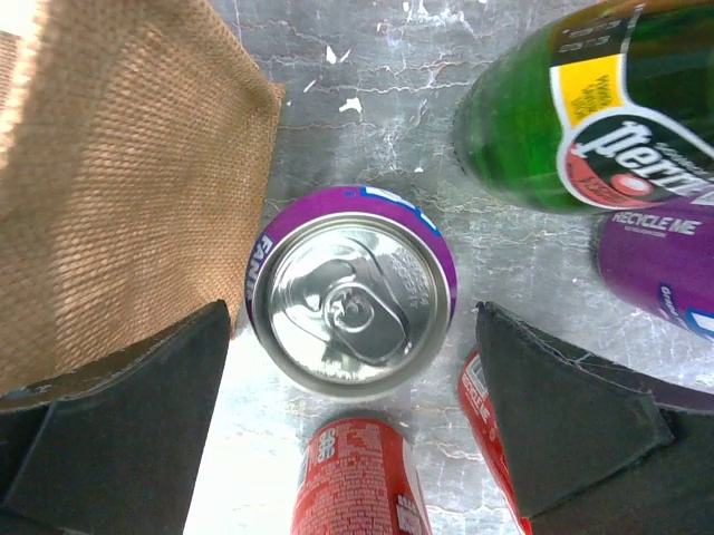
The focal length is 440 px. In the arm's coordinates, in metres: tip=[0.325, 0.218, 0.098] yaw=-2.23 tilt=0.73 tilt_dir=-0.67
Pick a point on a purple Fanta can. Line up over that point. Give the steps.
Purple Fanta can: at (350, 273)
Spot straight below the gripper: (351, 318)
Offset right in the picture ≈ 0.001 m
Offset up in the picture ≈ 0.016 m
Picture right, in the arm's axes = (cos(yaw), sin(yaw)) = (cos(-2.23), sin(-2.23)) = (-0.612, -0.790)
Picture up, in the arm's axes = (-sin(yaw), cos(yaw)) = (0.790, -0.612)
Move = offset right × picture right + offset up × picture up = 0.001 × (-0.612, -0.790) + 0.016 × (0.790, -0.612) = (0.012, -0.011) m
Target = tip + move = (0.325, 0.218) + (0.012, -0.011) = (0.337, 0.207) m
Length of the move = √(0.012² + (-0.011)²) = 0.016 m
Lined up before the move (within 0.02 m)? 0.016 < 0.02, so yes
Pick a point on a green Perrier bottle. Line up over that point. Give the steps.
Green Perrier bottle: at (591, 119)
Spot straight below the gripper: (351, 318)
Offset right in the picture ≈ 0.060 m
Offset up in the picture ≈ 0.060 m
Picture right, in the arm's axes = (cos(yaw), sin(yaw)) = (cos(-2.23), sin(-2.23)) = (-0.612, -0.790)
Picture up, in the arm's axes = (-sin(yaw), cos(yaw)) = (0.790, -0.612)
Move = offset right × picture right + offset up × picture up = 0.060 × (-0.612, -0.790) + 0.060 × (0.790, -0.612) = (0.011, -0.084) m
Target = tip + move = (0.325, 0.218) + (0.011, -0.084) = (0.336, 0.134) m
Length of the move = √(0.011² + (-0.084)²) = 0.085 m
Lined up before the move (within 0.02 m)? 0.085 ≥ 0.02, so no
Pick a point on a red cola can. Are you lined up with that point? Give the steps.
Red cola can: at (358, 487)
Spot straight below the gripper: (351, 318)
Offset right in the picture ≈ 0.004 m
Offset up in the picture ≈ -0.082 m
Picture right, in the arm's axes = (cos(yaw), sin(yaw)) = (cos(-2.23), sin(-2.23)) = (-0.612, -0.790)
Picture up, in the arm's axes = (-sin(yaw), cos(yaw)) = (0.790, -0.612)
Move = offset right × picture right + offset up × picture up = 0.004 × (-0.612, -0.790) + (-0.082) × (0.790, -0.612) = (-0.067, 0.047) m
Target = tip + move = (0.325, 0.218) + (-0.067, 0.047) = (0.258, 0.265) m
Length of the move = √((-0.067)² + 0.047²) = 0.082 m
Lined up (within 0.02 m)? 0.082 ≥ 0.02, so no
